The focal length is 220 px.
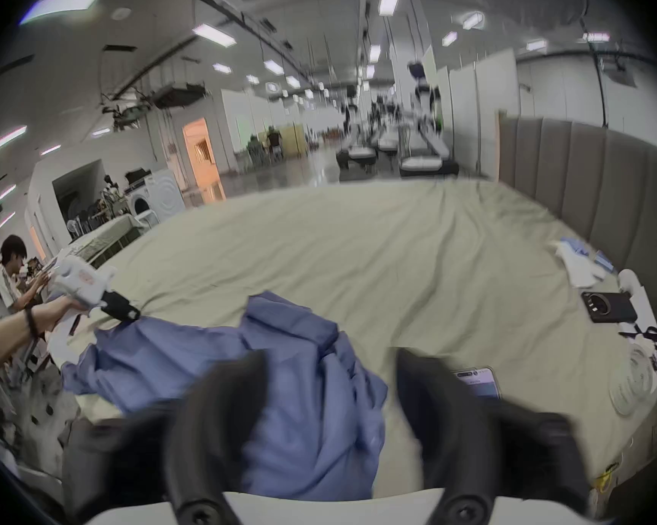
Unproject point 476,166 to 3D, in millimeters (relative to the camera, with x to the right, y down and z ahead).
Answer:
(2322, -1507, 2680)

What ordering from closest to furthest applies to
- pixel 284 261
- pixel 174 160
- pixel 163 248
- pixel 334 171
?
1. pixel 284 261
2. pixel 163 248
3. pixel 334 171
4. pixel 174 160

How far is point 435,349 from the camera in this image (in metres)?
0.24

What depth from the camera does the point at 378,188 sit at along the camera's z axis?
864mm

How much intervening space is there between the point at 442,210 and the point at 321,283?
1.490 feet

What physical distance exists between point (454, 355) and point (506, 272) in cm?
22.0

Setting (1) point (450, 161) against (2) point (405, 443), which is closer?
(2) point (405, 443)

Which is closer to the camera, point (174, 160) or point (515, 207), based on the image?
point (515, 207)

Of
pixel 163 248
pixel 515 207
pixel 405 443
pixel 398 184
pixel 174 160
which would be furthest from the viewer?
pixel 174 160

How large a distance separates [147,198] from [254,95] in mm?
7038

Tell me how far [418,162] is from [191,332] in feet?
8.45

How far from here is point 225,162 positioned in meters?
6.50

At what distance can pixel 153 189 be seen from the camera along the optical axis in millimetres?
2041

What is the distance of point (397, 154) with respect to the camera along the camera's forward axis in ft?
14.52

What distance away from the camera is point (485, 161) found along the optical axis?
2.36 metres

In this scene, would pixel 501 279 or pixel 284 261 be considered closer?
pixel 501 279

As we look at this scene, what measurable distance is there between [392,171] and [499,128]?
2.70 m

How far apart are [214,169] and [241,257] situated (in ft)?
26.43

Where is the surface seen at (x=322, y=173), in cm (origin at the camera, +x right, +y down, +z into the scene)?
(-11.7, -177.3, 407.4)

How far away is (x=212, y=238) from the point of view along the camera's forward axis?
25.98 inches

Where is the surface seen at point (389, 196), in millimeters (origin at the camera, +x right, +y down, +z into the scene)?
(224, -245, 755)

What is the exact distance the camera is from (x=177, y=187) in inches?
97.13

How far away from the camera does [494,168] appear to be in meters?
2.19
